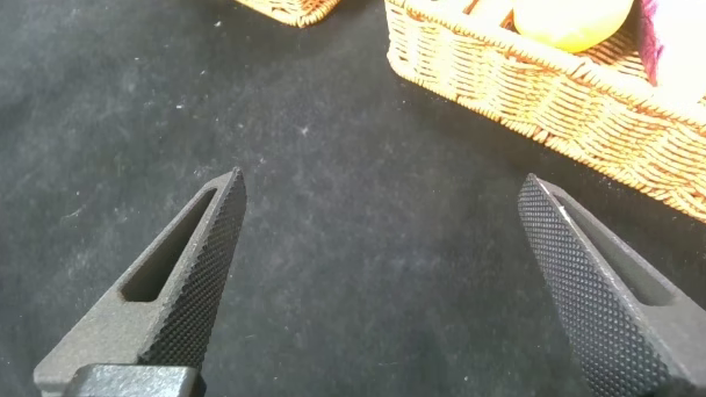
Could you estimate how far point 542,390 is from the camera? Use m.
0.179 m or so.
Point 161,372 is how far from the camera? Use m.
About 0.065 m from the camera.
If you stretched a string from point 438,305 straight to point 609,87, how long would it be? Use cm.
13.3 cm
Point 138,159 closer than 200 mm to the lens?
No.
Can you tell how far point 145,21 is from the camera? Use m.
Point 145,21 sits about 0.359 m away.
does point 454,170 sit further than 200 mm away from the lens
Yes.
